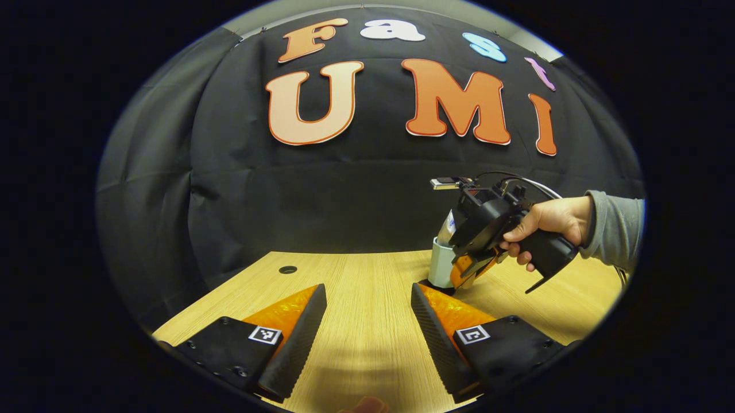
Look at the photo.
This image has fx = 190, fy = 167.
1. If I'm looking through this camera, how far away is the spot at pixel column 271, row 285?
~0.431 meters
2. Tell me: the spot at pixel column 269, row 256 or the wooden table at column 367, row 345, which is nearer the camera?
the wooden table at column 367, row 345
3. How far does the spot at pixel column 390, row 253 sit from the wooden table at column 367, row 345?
~0.410 meters
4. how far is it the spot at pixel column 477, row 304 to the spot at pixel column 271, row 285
~0.534 meters
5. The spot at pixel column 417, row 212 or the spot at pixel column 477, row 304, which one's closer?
the spot at pixel column 477, row 304
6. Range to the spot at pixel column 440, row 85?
~0.410 meters
